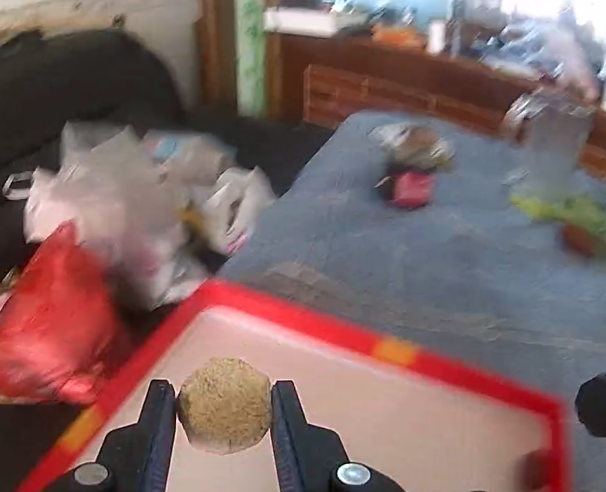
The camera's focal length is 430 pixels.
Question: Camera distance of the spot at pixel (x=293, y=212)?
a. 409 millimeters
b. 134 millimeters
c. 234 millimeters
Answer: a. 409 millimeters

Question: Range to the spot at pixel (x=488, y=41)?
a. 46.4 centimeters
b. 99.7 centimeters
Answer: b. 99.7 centimeters

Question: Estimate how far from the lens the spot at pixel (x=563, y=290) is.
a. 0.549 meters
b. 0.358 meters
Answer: b. 0.358 meters

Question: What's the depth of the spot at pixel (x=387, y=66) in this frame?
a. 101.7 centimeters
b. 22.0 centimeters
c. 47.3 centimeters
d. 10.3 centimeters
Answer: a. 101.7 centimeters

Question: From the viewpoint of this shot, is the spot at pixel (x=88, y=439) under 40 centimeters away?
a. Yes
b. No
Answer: a. Yes

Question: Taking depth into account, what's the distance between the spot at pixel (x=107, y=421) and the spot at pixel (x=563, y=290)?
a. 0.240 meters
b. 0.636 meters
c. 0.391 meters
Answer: c. 0.391 meters

